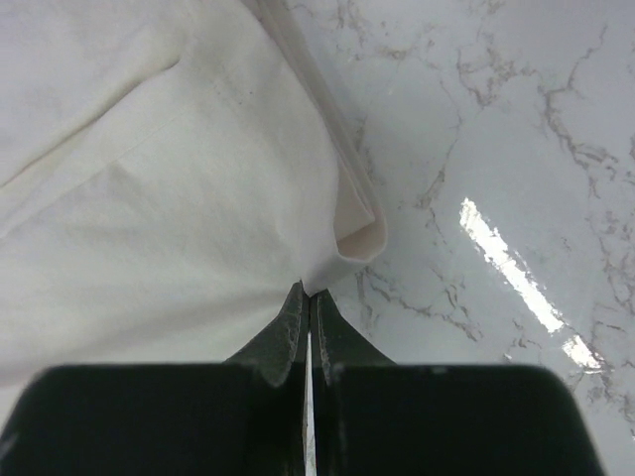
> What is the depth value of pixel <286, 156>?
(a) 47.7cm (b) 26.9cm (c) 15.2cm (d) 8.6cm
c
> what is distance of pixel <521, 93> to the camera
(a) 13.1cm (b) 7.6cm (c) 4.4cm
a
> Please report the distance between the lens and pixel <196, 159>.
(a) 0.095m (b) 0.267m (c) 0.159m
c
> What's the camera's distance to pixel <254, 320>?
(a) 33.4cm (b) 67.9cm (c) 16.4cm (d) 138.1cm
c
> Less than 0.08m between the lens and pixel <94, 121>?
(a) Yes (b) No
b
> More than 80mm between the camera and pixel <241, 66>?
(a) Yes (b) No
a
